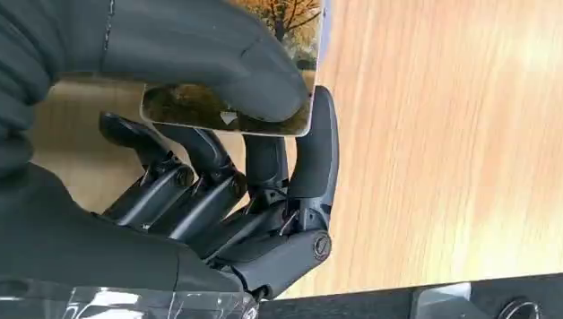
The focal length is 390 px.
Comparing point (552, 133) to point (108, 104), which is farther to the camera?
point (552, 133)

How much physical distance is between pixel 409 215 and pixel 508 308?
1.757 meters

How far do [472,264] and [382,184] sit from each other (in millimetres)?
118

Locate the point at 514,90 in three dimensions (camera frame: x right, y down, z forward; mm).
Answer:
(174, -52, 281)

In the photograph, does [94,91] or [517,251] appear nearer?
[94,91]

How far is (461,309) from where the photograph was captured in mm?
1315

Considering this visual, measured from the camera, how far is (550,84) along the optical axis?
0.302 meters

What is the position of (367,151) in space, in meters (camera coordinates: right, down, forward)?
(0.050, -0.004, 0.225)

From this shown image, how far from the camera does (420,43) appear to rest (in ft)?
0.763

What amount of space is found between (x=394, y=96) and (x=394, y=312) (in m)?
1.233

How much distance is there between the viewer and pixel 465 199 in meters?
0.271

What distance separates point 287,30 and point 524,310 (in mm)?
2043

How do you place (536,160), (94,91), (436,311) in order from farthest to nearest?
(436,311), (536,160), (94,91)

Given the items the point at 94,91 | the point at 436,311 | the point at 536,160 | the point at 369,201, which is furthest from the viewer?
the point at 436,311

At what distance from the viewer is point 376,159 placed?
0.229m

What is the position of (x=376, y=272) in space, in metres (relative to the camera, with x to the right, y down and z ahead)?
(0.060, 0.072, 0.243)

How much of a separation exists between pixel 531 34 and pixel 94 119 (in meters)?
0.301

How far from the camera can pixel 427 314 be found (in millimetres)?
1302

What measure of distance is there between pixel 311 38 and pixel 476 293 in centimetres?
167.6

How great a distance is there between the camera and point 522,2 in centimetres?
27.3

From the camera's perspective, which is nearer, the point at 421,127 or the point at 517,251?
the point at 421,127

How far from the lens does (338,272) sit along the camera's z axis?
229mm

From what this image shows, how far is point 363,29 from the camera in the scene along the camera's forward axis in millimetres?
213
